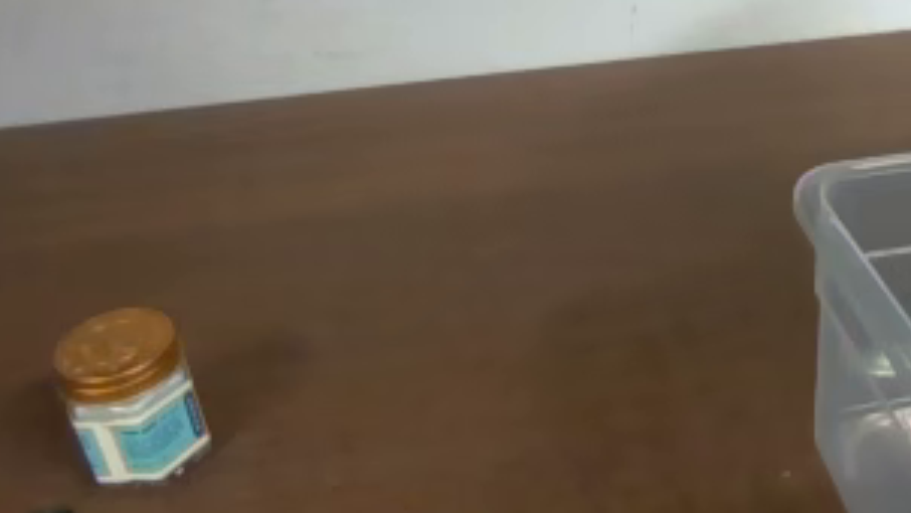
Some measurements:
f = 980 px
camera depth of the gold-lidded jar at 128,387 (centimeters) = 31.0
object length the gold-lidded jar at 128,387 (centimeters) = 5.7
